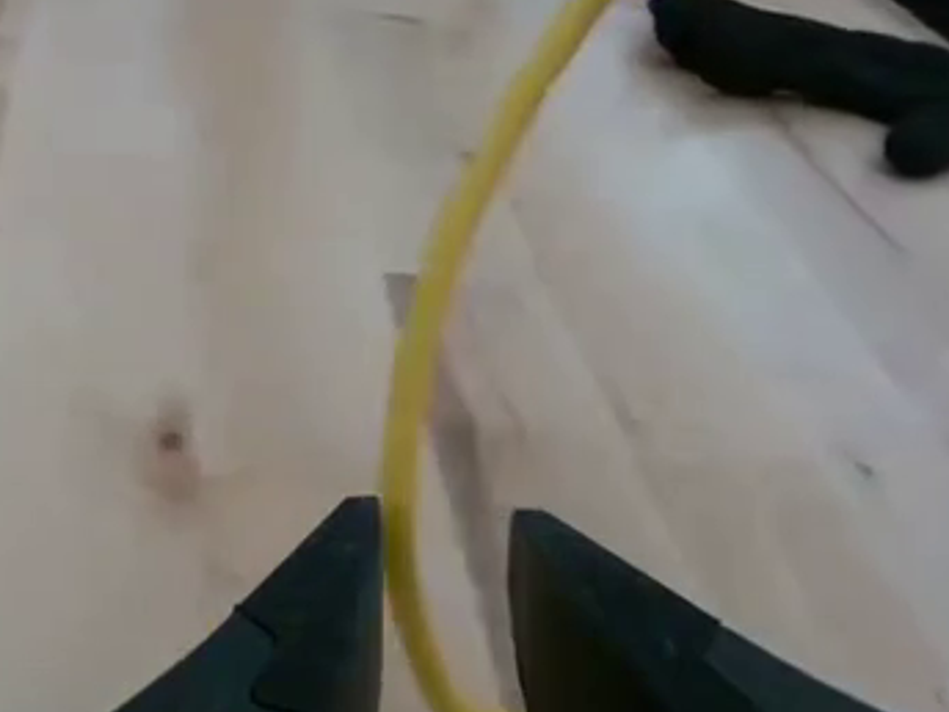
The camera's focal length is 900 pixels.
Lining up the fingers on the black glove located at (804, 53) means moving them 16.4 cm right and 5.6 cm up.
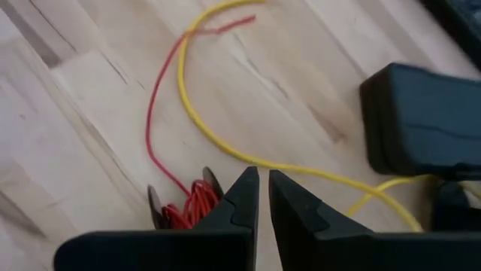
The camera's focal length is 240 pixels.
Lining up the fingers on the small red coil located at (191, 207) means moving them 4.0 cm left and 3.3 cm down.
